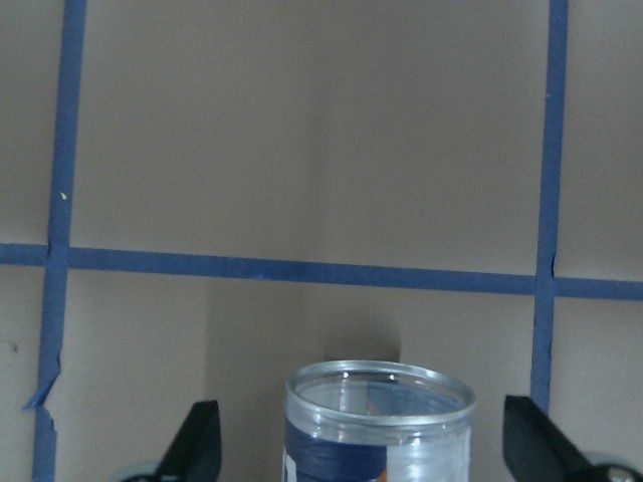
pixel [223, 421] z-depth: 0.22m
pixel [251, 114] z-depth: 0.22m
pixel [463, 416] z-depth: 0.21m
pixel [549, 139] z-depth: 0.23m
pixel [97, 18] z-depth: 0.22m
